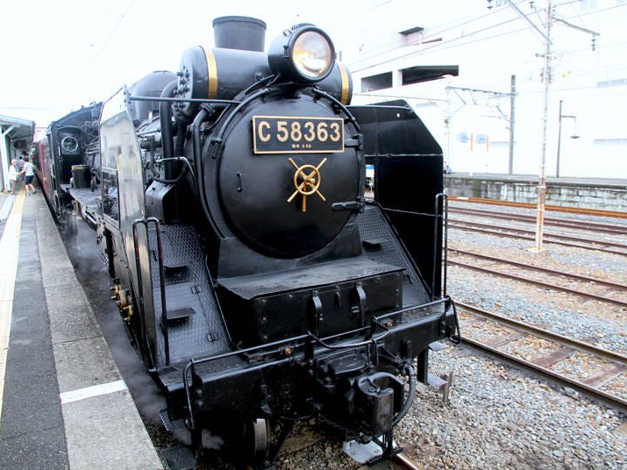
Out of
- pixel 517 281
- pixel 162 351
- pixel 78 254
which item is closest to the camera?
pixel 162 351

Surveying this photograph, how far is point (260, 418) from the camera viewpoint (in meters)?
2.78

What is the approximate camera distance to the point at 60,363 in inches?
167

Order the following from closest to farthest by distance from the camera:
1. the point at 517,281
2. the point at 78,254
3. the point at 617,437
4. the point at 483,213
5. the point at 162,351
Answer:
the point at 162,351, the point at 617,437, the point at 517,281, the point at 78,254, the point at 483,213

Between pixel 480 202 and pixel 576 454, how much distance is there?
651 inches

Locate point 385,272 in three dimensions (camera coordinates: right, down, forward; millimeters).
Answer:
(479, 248, 3269)

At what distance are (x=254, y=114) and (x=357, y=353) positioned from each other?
1653 millimetres

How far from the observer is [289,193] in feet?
10.9

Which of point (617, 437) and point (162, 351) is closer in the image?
point (162, 351)

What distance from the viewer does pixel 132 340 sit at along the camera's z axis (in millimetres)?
3838

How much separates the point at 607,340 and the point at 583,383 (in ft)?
4.19

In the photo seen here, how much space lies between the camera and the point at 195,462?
2.69m

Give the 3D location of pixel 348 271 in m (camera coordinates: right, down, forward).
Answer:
(0.24, 0.25, 3.38)

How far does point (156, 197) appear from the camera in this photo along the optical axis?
3.61 metres

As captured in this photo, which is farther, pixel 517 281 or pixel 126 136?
pixel 517 281

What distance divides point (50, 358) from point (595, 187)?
53.2 feet

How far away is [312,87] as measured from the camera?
11.5 feet

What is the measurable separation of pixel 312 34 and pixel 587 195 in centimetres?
1569

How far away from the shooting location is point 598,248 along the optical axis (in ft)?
30.6

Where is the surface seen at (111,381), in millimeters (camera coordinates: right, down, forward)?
(-1593, 1160, 3869)

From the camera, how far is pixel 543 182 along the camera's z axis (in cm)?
968

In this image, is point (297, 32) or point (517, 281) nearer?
point (297, 32)

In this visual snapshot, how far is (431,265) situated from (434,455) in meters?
1.51
